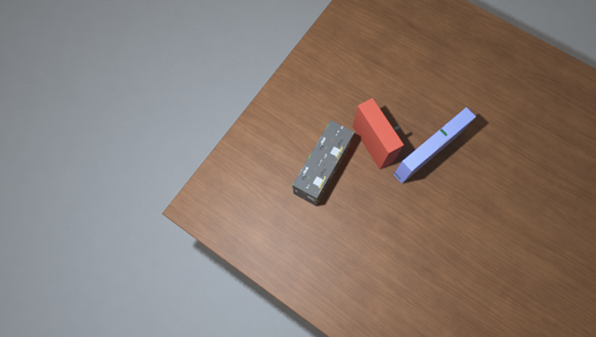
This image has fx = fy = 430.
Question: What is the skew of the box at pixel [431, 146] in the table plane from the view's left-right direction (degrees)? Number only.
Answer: 40

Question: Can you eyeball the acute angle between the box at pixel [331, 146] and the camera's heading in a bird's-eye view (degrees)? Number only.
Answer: 34

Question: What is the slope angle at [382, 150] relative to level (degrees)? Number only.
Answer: 89

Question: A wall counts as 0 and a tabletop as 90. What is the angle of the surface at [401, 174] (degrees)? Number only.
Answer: 0

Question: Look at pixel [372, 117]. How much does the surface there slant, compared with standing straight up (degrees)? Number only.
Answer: 90

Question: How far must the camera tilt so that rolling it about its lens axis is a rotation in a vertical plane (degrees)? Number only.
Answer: 73

